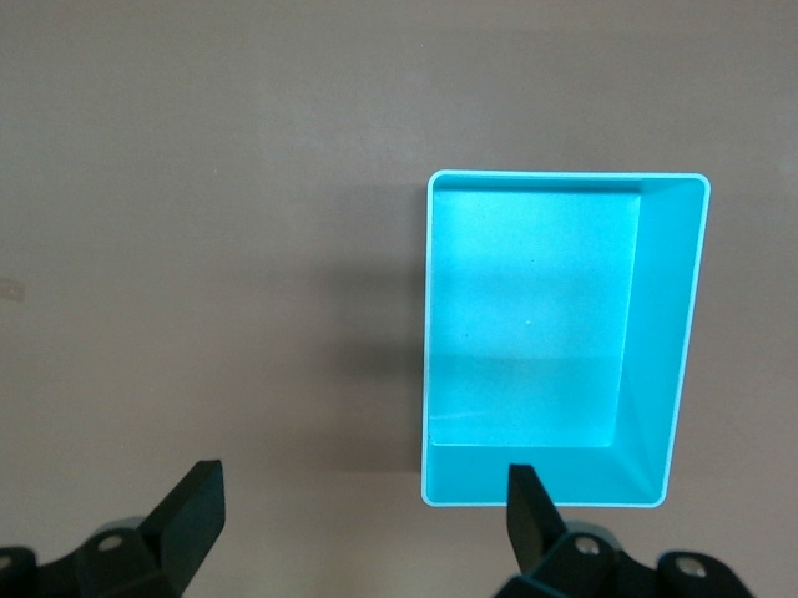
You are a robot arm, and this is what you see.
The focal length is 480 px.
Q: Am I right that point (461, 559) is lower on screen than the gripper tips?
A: yes
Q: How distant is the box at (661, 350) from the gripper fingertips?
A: roughly 39.7 centimetres
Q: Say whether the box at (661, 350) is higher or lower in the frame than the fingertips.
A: higher
